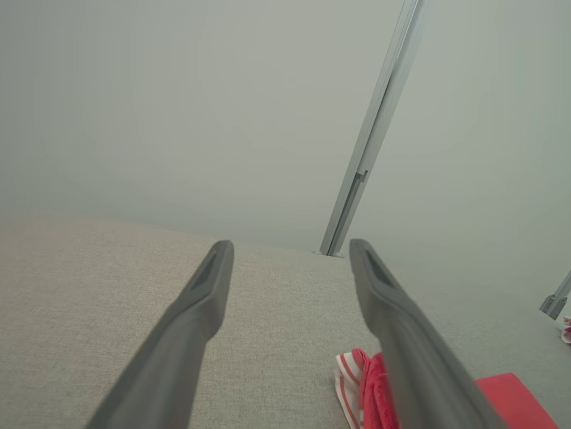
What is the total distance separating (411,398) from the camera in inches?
2.21

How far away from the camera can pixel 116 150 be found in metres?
0.657

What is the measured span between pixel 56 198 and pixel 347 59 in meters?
0.737

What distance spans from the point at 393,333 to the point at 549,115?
1.085 metres

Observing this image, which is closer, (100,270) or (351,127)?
(100,270)

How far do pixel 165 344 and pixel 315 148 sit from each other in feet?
2.327

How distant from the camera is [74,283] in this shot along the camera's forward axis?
29.4cm

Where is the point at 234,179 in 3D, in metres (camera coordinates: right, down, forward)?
(-0.125, -0.086, 0.727)

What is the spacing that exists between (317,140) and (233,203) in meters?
0.264

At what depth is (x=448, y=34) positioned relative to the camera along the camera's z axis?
698mm

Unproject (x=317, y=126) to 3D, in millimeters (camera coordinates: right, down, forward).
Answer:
(80, -215, 723)

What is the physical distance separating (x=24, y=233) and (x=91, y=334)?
0.722 ft

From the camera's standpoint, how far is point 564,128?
817mm

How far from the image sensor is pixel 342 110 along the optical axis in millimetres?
721

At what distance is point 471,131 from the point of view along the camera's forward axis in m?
0.788

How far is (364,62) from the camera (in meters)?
0.692

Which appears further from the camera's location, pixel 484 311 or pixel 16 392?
pixel 484 311

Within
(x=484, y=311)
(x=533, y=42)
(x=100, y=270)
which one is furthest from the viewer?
(x=533, y=42)

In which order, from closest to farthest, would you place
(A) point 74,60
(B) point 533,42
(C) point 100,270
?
(C) point 100,270, (A) point 74,60, (B) point 533,42

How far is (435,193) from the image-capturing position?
83.9 cm

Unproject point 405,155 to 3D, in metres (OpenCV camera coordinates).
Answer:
(0.330, -0.160, 0.791)

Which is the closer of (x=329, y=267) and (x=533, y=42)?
(x=329, y=267)

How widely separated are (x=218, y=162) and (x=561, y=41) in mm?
957
